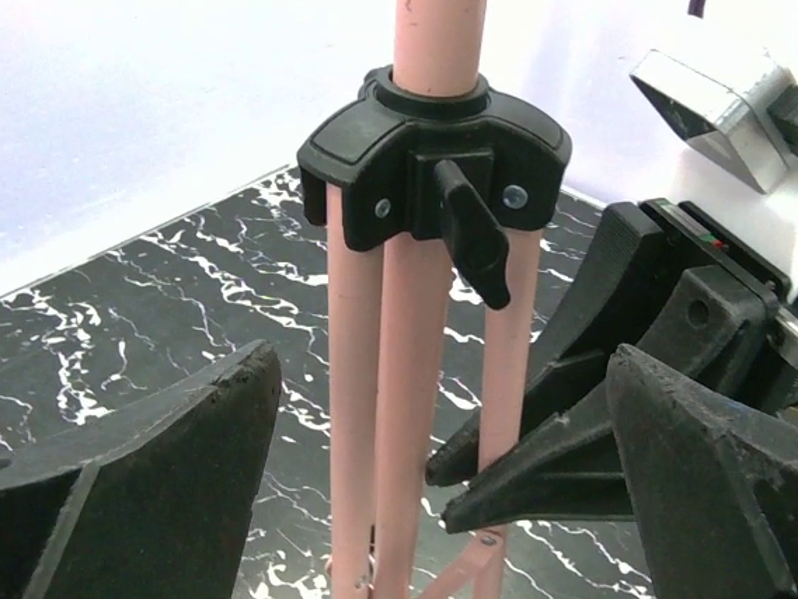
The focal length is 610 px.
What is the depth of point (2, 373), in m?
0.458
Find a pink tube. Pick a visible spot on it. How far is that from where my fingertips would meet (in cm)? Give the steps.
Where the fingertips would meet: at (442, 354), depth ≈ 14.9 cm
Pink tube: at (352, 268), depth ≈ 15.0 cm
Ahead = object depth - fingertip depth = 15.0 - 14.9 = 0.1 cm
Right of the fingertips ≈ -2.2 cm
Down from the fingertips ≈ -2.1 cm
Distance = sqrt(ahead^2 + right^2 + down^2) = sqrt(0.1^2 + (-2.2)^2 + (-2.1)^2) = 3.0 cm
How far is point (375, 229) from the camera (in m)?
0.140
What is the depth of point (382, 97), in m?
0.137
